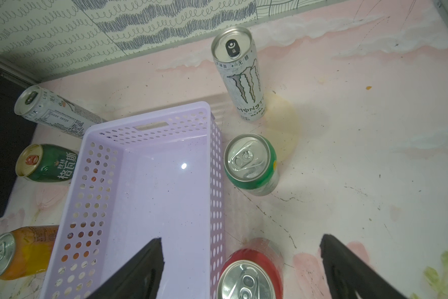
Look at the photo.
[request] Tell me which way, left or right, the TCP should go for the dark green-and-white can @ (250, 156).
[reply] Right, judging by the image.
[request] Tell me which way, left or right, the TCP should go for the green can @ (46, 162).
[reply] Left, judging by the image.
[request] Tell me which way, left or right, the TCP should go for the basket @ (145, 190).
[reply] Left, judging by the image.
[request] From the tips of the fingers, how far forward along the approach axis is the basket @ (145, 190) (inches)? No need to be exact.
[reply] 8 inches ahead.
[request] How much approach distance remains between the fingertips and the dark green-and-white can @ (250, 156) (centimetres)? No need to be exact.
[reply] That'd be 11 centimetres.
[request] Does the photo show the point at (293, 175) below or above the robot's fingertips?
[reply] In the photo, the point at (293, 175) is above the robot's fingertips.
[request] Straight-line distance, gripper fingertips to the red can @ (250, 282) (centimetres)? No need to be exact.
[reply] Looks like 9 centimetres.
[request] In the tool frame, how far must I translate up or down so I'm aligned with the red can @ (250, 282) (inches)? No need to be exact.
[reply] Go 3 inches down.
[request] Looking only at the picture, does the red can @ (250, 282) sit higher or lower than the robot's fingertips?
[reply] The red can @ (250, 282) is lower in the picture.
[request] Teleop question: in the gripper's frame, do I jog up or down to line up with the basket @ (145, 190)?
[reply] The gripper should go down.
